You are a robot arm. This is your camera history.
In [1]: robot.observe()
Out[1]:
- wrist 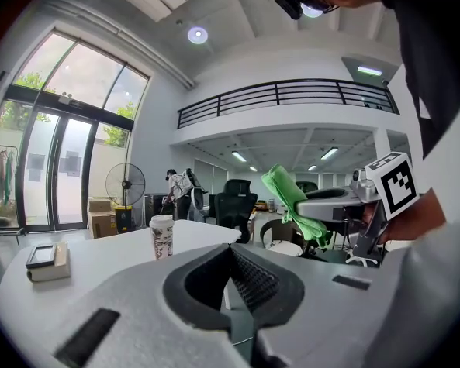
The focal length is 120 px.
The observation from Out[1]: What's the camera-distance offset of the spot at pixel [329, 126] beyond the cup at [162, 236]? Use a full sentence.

The front-to-back separation from the cup at [162, 236] back to the spot at pixel [329, 126] is 4.6 ft.

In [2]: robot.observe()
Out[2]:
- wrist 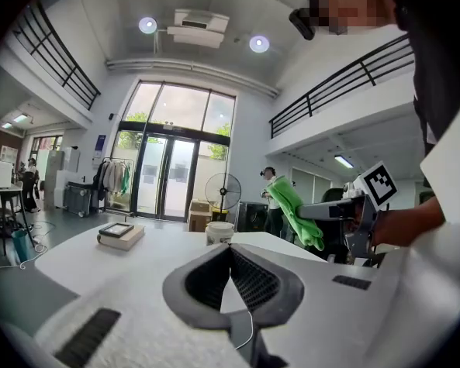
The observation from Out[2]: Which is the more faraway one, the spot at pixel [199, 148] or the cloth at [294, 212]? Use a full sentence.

Given the spot at pixel [199, 148] and the cloth at [294, 212], the farther one from the lens is the spot at pixel [199, 148].

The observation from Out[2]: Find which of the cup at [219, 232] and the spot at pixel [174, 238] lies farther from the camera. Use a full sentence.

Given the cup at [219, 232] and the spot at pixel [174, 238], the farther one from the lens is the spot at pixel [174, 238].

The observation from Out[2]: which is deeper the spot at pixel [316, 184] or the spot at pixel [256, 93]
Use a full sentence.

Between the spot at pixel [316, 184] and the spot at pixel [256, 93], the object deeper in the scene is the spot at pixel [316, 184].

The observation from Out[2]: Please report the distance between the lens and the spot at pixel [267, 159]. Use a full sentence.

The distance between the lens and the spot at pixel [267, 159] is 12.2 ft.

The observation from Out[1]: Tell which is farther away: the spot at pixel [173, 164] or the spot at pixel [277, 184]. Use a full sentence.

Between the spot at pixel [173, 164] and the spot at pixel [277, 184], the one lying at greater depth is the spot at pixel [173, 164].

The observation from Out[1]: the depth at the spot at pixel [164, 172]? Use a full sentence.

Along the camera's viewing axis, the spot at pixel [164, 172] is 10.7 ft out.

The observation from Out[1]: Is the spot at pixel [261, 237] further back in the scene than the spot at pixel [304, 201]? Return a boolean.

True

